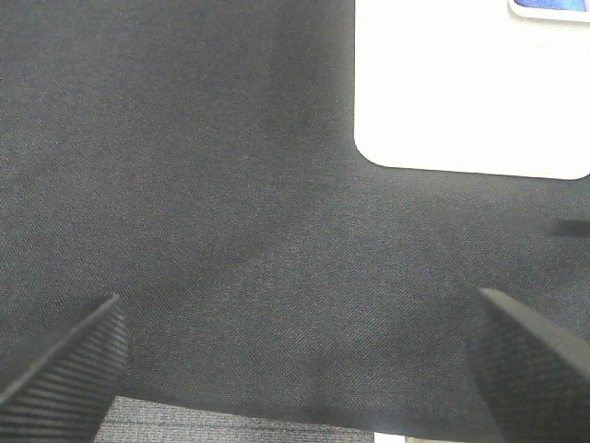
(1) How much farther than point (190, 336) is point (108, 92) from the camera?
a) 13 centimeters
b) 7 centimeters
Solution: a
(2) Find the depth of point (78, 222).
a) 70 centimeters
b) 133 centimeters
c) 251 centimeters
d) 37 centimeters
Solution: d
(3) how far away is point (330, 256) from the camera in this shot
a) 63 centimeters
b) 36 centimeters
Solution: b
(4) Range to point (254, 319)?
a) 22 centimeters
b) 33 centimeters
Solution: b
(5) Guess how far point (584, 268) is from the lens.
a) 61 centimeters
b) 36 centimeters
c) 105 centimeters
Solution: b
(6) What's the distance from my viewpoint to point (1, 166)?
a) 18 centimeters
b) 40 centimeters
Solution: b
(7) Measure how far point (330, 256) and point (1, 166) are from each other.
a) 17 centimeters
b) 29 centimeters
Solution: b
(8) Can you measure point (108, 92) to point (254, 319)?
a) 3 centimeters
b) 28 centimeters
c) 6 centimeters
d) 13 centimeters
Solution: b
